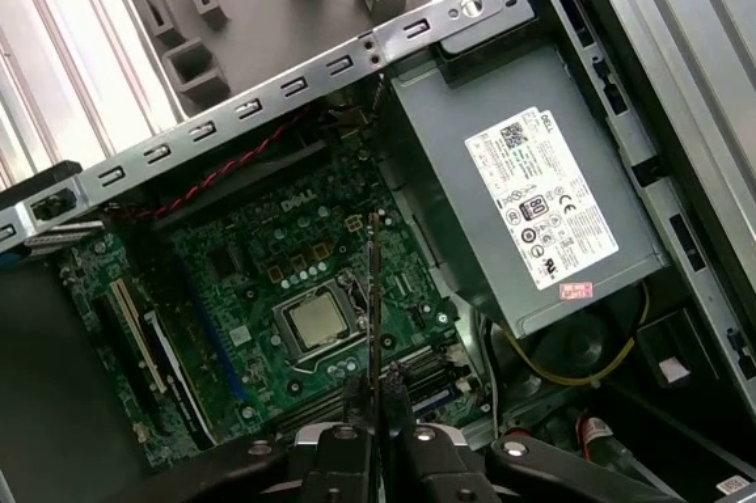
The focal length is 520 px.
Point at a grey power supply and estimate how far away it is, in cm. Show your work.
Pixel: (531, 215)
Edges: (466, 81), (577, 310)
Size in pixels = √((577 − 466)² + (310 − 81)²) = 254 px
Real size ≈ 11.7 cm
Depth = focal length × real size ÷ size in pixels = 520 × 11.7 ÷ 254 = 24.0 cm
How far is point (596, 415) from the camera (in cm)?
32.9
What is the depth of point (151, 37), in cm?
38.8
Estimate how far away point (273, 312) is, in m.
0.375
